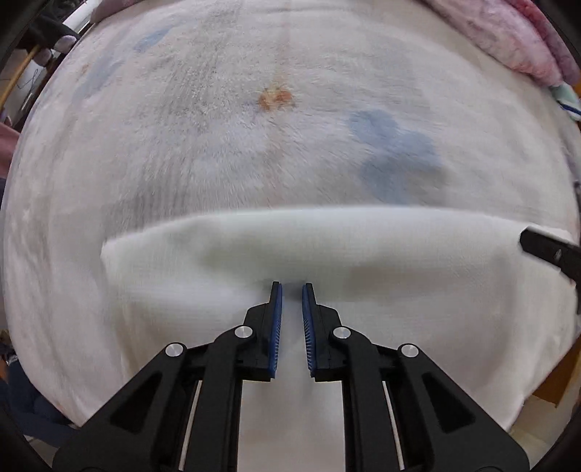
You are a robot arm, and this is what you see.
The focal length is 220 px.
the blue flower at (396, 160) distance from lens (cm) ... 16.9
the fleece blanket at (254, 145) z distance from camera (cm) ... 16.7
the point at (175, 139) rearward offset from the point at (198, 252) (cm) ... 4.1
camera-to-point at (248, 362) distance (cm) ... 6.5
the point at (459, 334) depth (from camera) (cm) ... 12.5
